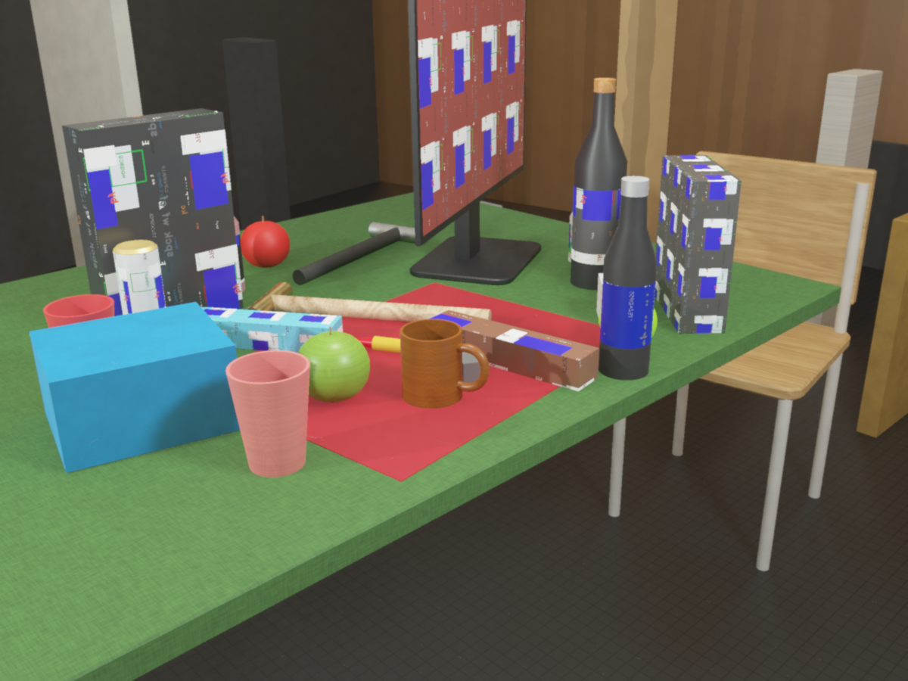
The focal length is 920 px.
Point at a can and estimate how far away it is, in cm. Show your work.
Pixel: (138, 276)
Edges: (117, 279), (160, 272)
Size in pixels = sqrt((160 - 117)^2 + (279 - 272)^2) = 44 px
Real size: about 5.2 cm
Distance from the camera = focal length * real size / size in pixels = 920 * 5.2 / 44 = 108.7 cm
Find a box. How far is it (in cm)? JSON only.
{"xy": [135, 384], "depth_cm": 89.4}
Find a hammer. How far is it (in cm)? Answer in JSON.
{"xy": [356, 251], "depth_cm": 150.6}
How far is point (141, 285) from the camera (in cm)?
113.9
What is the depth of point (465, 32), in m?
1.314
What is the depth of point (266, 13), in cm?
491.9
